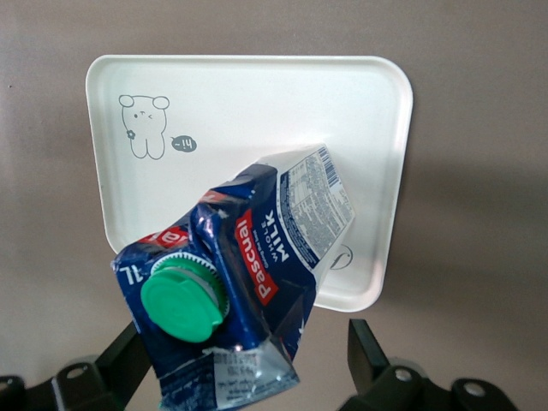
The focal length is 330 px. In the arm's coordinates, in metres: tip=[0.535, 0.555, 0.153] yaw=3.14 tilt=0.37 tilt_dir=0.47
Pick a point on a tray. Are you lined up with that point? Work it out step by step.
Tray: pixel (216, 113)
Spot straight below the gripper: (254, 327)
Offset right in the picture ≈ -0.098 m
Offset up in the picture ≈ 0.102 m
Picture right, in the arm's axes = (cos(yaw), sin(yaw)) = (cos(3.14), sin(3.14)) = (-1.000, 0.002)
Picture up, in the arm's axes = (-sin(yaw), cos(yaw)) = (-0.002, -1.000)
Move = offset right · picture right + offset up · picture up = -0.098 · (-1.000, 0.002) + 0.102 · (-0.002, -1.000) = (0.098, -0.102) m
Target = tip + move = (0.535, 0.555) + (0.098, -0.102) = (0.633, 0.453) m
Length of the move = √(0.098² + (-0.102)²) = 0.141 m
Lined up (within 0.02 m)? 0.141 ≥ 0.02, so no
